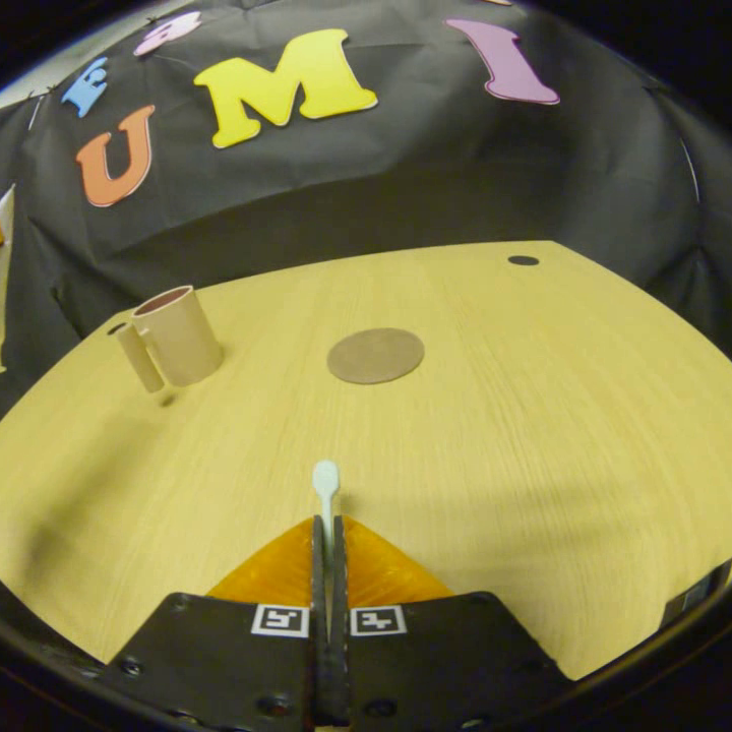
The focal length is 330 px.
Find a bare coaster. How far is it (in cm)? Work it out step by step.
Position in the image: (376, 355)
Endpoints: (326, 364), (424, 348)
Apparent span = sqrt((424 - 326)^2 + (364 - 348)^2) = 99 px
Actual span ≈ 10.0 cm
Distance from the camera = focal length * actual span / apparent span = 330 * 10.0 / 99 = 33.3 cm
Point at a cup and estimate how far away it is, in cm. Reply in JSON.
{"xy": [177, 332], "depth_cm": 31.0}
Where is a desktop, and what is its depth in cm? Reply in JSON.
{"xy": [514, 427], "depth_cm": 21.2}
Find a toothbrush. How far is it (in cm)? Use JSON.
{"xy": [325, 480], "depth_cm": 14.5}
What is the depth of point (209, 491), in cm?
21.8
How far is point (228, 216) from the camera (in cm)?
61.6
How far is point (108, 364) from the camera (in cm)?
47.7
